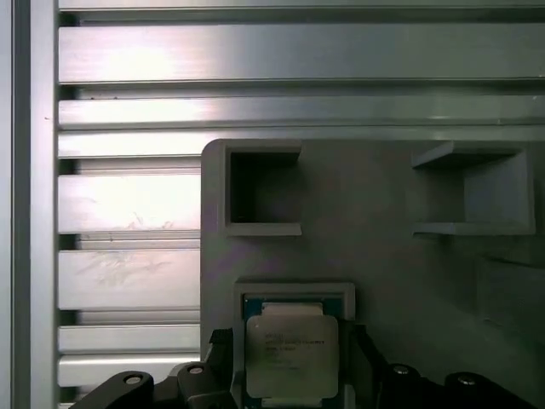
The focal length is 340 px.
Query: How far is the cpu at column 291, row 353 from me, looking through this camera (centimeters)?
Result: 15.2 cm
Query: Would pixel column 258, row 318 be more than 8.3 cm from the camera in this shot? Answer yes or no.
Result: yes
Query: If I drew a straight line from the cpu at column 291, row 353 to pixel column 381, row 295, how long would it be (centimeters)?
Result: 5.4 cm
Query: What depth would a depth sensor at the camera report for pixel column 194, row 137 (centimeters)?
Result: 18.0 cm
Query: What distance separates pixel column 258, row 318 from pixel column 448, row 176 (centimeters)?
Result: 11.9 cm
